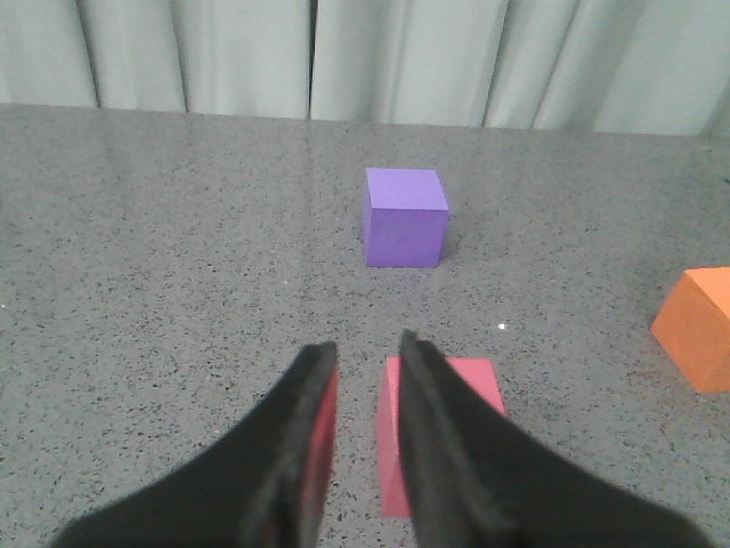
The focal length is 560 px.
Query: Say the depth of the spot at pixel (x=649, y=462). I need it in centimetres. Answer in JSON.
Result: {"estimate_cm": 34.1}
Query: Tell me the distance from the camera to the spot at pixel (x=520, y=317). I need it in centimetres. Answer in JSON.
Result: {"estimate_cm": 42.9}
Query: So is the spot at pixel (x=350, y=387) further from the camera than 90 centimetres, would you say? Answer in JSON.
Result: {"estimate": false}
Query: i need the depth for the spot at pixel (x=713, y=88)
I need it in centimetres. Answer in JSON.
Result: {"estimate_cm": 68.7}
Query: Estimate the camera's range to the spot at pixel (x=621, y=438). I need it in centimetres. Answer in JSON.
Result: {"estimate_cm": 35.3}
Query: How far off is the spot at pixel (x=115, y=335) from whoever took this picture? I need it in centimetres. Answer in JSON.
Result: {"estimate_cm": 38.6}
